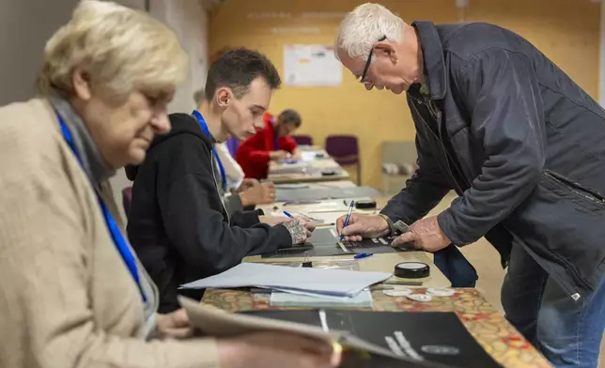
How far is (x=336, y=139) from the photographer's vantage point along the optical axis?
848 centimetres

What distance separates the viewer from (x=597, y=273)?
5.32 feet

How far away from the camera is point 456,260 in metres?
1.85

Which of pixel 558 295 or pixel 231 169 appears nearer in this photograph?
pixel 558 295

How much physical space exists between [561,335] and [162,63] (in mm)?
1302

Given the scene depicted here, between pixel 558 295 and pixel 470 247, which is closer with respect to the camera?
pixel 558 295

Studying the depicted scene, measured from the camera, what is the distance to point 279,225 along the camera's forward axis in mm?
1906

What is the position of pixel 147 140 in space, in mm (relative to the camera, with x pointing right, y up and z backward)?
(-257, 72, -1079)

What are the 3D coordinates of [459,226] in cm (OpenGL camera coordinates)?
(40, -11, -167)

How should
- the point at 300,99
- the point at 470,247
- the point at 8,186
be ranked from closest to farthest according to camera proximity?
the point at 8,186, the point at 470,247, the point at 300,99

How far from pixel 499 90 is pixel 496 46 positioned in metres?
0.14

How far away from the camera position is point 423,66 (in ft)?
5.89

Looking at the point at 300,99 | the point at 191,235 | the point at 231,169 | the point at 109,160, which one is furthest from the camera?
the point at 300,99

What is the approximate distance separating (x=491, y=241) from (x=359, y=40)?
726mm

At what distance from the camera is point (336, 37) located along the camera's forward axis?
6.31ft

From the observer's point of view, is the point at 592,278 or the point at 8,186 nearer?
the point at 8,186

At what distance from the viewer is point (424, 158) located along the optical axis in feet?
7.10

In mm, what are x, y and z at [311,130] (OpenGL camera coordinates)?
(118, 701, -8625)

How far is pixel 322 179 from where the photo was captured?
4164 millimetres

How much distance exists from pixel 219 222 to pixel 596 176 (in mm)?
981

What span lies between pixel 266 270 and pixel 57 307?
74cm

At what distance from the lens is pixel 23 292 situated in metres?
0.89

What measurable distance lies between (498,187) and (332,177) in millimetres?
2582
